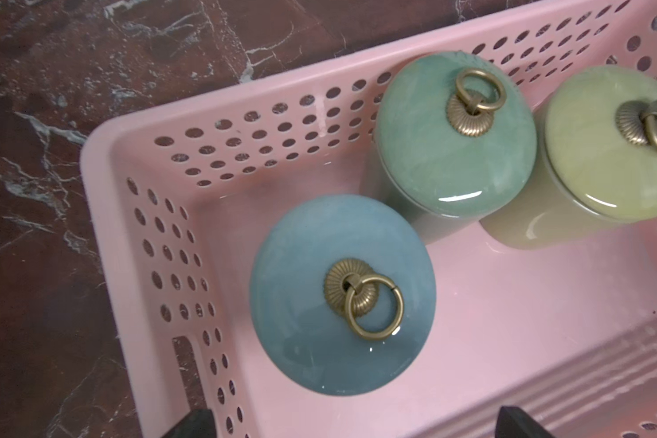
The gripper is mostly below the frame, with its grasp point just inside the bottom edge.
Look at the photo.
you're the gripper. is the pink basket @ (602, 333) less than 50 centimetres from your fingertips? Yes.
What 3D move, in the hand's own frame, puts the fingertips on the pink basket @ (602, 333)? Right 18.4 centimetres; down 6.3 centimetres; forward 11.0 centimetres.
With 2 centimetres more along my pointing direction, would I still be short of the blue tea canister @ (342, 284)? Yes.
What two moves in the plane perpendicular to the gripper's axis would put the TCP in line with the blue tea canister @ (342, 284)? Left 0.5 centimetres; up 2.5 centimetres.
